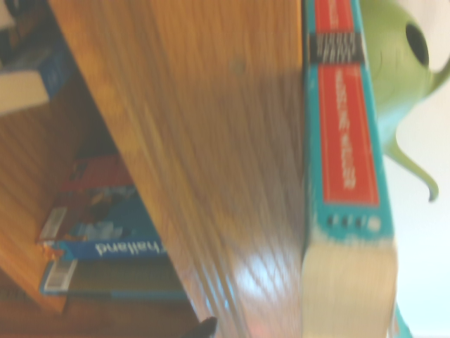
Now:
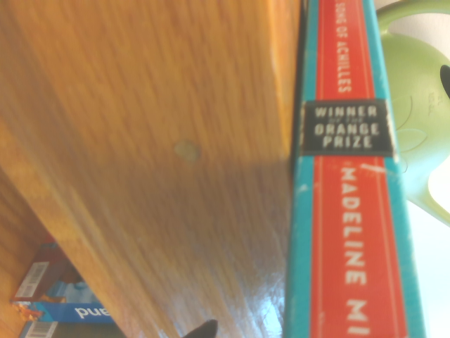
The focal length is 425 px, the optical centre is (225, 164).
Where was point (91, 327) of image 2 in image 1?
[109, 261]
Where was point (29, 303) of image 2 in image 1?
[52, 243]
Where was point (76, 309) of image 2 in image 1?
[97, 245]
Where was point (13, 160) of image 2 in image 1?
[100, 86]
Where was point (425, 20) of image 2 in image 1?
out of view
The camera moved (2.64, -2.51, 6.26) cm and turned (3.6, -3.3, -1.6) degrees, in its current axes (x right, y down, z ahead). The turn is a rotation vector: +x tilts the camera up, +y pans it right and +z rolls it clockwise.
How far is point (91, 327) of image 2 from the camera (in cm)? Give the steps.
Match in image 1: (109, 261)
Lens distortion: small
Without the rotation = (109, 261) rotated by (-3.6, 3.3, 1.6) degrees = (130, 285)
Parallax in y = 285 - 327 = -42 px
Pixels from centre = 285 - 164 = 121 px
Depth = (focal length * move down - pixels from centre * move ahead) / parallax = (425 * (-2.51) - 121 * 6.26) / (-42) = (-1066.75 - 757.46) / (-42) = -1824.21 / (-42) = 43.4 cm
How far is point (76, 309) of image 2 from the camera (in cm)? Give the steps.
Match in image 1: (97, 245)
Lens distortion: small
Without the rotation = (97, 245) rotated by (-3.6, 3.3, 1.6) degrees = (119, 268)
Parallax in x = 119 - 76 = 43 px
Pixels from centre = 119 - 225 = -106 px
Depth = (focal length * move right - pixels from centre * move ahead) / parallax = (425 * 2.64 - (-106) * 6.26) / 43 = (1122 - (-663.56)) / 43 = 1785.56 / 43 = 41.5 cm
